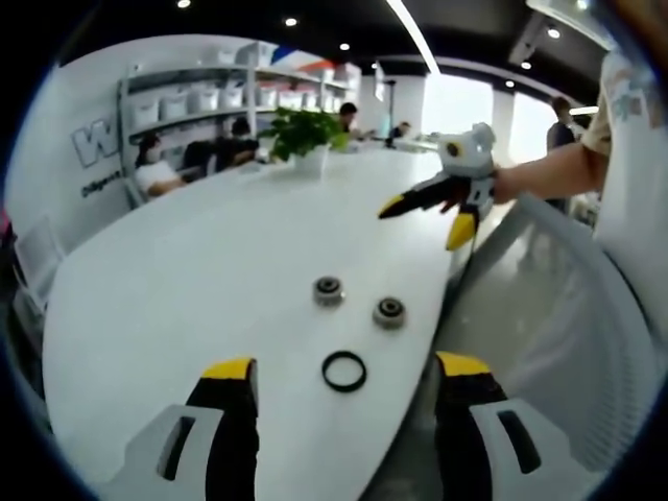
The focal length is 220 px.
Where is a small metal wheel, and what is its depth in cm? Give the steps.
Pixel: (388, 312)
Endpoints: (389, 297), (389, 328)
Span in the image = 328 - 297 = 31 px
Real span ~ 3.8 cm
Depth = focal length * real span / span in the image = 220 * 3.8 / 31 = 27.0 cm
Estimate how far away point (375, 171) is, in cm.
96.8
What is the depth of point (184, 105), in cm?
131.9
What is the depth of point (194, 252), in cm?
39.0
